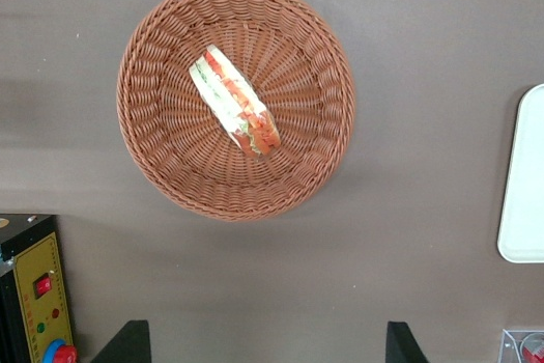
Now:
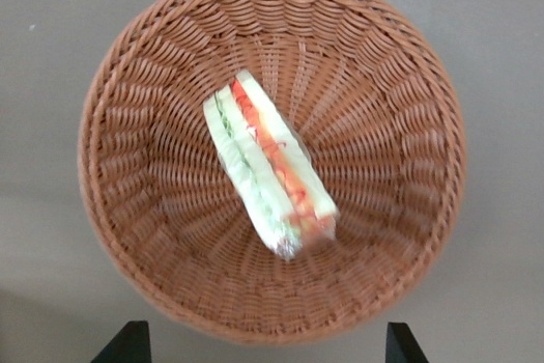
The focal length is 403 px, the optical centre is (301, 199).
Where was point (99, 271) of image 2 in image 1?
[134, 193]
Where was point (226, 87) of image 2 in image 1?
[201, 57]
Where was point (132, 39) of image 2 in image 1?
[142, 32]
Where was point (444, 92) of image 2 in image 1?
[331, 42]
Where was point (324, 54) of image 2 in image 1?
[260, 29]
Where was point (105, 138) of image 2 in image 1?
[131, 95]
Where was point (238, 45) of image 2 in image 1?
[206, 30]
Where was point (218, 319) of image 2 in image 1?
[214, 206]
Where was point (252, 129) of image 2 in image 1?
[218, 76]
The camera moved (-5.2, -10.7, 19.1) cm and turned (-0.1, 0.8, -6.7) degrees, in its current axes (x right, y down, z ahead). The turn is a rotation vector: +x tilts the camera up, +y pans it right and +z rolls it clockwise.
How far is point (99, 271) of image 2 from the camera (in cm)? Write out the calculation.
Match in image 1: (134, 193)
Lens distortion: small
Corrected for the turn = (134, 193) rotated by (0.1, -0.8, 6.7) degrees = (129, 172)
Disparity in y = 172 - 271 = -99 px
Pixels from centre = 172 - 199 = -27 px
Depth = (focal length * move down - pixels from centre * move ahead) / disparity = (403 * (-10.7) - (-27) * 19.1) / (-99) = (-4312.1 - (-515.7)) / (-99) = -3796.4 / (-99) = 38.3 cm
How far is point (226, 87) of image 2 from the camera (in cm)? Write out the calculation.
Match in image 1: (201, 57)
Lens distortion: small
Corrected for the turn = (201, 57) rotated by (0.1, -0.8, 6.7) degrees = (212, 45)
Disparity in y = 45 - 87 = -42 px
Pixels from centre = 45 - 199 = -154 px
Depth = (focal length * move down - pixels from centre * move ahead) / disparity = (403 * (-10.7) - (-154) * 19.1) / (-42) = (-4312.1 - (-2941.4)) / (-42) = -1370.7 / (-42) = 32.6 cm
